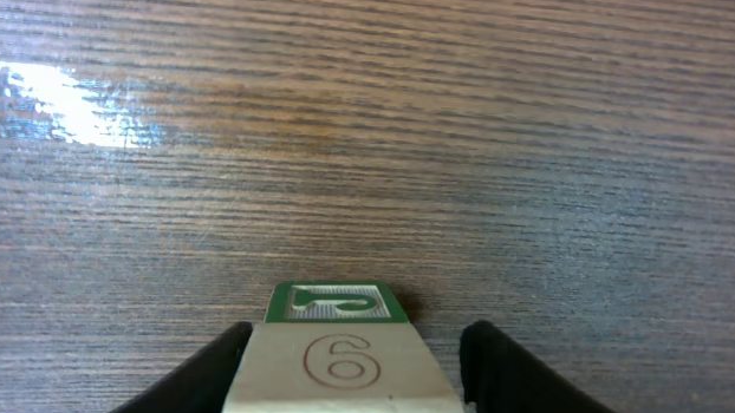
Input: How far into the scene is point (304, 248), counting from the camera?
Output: ~10.4 cm.
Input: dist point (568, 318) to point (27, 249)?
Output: ~15.0 cm.
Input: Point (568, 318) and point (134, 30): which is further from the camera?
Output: Point (568, 318).
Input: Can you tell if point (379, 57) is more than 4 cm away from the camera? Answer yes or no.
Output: Yes.
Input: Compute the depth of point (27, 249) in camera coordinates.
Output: ~9.6 cm.
